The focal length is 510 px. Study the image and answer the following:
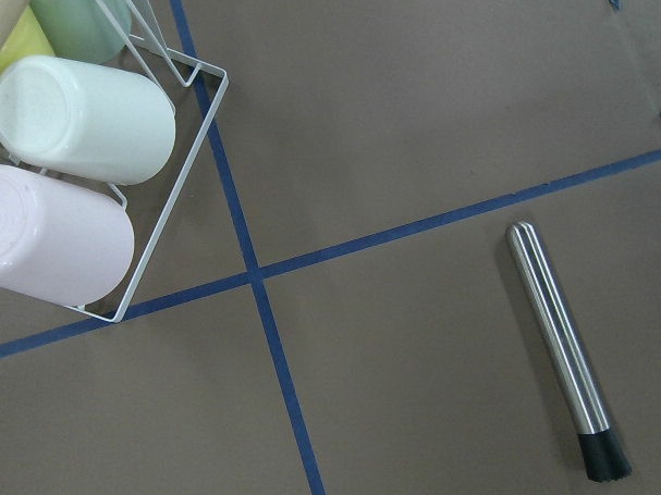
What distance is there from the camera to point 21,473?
37.1cm

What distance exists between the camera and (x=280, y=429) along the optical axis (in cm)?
39.0

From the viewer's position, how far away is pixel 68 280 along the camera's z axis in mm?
282

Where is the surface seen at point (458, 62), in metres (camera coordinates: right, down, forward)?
(0.117, -0.169, 0.465)

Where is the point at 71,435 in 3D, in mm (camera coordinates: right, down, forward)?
(-195, 142, 379)

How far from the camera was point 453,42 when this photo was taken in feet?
1.537

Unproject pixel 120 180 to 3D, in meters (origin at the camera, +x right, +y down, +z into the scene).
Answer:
(-0.135, -0.043, 0.326)

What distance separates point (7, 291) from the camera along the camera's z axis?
397 millimetres

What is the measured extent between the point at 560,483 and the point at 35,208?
1.351 ft

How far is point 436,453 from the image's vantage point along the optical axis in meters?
0.394

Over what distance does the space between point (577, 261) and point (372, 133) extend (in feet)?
0.683

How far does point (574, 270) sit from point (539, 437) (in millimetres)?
142

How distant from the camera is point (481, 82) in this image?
18.20 inches

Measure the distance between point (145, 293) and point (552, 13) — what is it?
0.449 metres

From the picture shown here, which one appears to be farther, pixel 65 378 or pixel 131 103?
pixel 65 378

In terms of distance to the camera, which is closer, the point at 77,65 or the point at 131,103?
the point at 77,65

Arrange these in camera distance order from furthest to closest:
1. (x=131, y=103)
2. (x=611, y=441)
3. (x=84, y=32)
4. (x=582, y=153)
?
(x=582, y=153)
(x=611, y=441)
(x=84, y=32)
(x=131, y=103)

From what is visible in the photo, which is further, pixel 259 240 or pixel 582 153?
pixel 582 153

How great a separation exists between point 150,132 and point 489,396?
31.9 cm

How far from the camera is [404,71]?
459mm

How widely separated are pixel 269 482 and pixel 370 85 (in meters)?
0.341

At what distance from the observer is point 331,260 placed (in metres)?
0.420

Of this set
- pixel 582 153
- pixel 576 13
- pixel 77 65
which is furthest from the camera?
pixel 576 13
